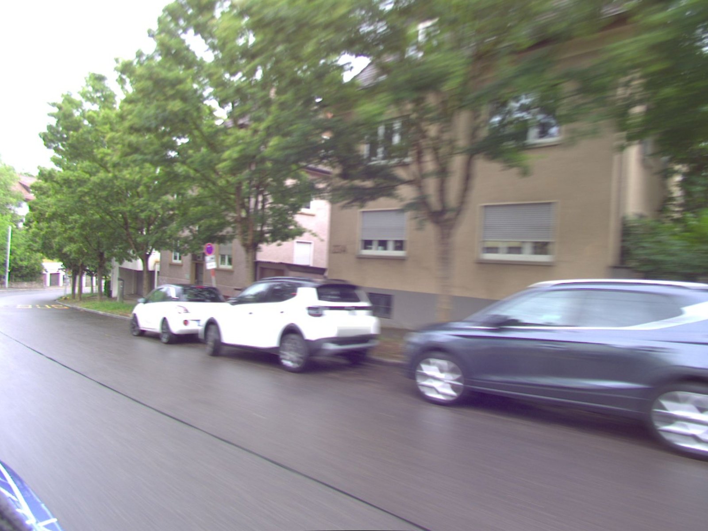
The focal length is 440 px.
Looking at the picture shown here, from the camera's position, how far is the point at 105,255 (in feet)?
81.8

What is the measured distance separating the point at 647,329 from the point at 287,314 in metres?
5.13

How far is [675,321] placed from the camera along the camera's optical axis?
3.93 m

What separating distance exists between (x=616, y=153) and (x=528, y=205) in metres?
2.23

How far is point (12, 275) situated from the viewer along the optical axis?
6446cm

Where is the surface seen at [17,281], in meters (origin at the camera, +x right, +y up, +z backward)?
(-48.92, -2.28, -65.17)

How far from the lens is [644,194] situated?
12314 mm

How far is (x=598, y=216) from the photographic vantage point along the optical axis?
10.1 metres

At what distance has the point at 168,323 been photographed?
10511 millimetres

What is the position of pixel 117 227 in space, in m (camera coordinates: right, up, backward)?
(-11.93, 1.88, -22.49)

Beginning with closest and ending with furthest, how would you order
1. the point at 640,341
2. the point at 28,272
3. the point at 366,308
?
1. the point at 640,341
2. the point at 366,308
3. the point at 28,272

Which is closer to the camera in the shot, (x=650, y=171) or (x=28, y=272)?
(x=650, y=171)

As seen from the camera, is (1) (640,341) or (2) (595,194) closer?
(1) (640,341)

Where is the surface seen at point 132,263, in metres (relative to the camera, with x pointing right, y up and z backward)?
(-17.84, 0.11, -35.87)

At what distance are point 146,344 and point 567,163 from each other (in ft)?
36.5

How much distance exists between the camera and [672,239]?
9.66 m

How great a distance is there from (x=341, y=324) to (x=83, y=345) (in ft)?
21.6

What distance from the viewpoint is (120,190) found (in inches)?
786

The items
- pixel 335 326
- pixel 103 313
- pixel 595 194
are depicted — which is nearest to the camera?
pixel 335 326

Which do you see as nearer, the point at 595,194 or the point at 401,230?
the point at 595,194

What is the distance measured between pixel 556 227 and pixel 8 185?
299 ft

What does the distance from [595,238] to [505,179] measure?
2709 mm

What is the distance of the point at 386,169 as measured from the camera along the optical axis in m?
9.47
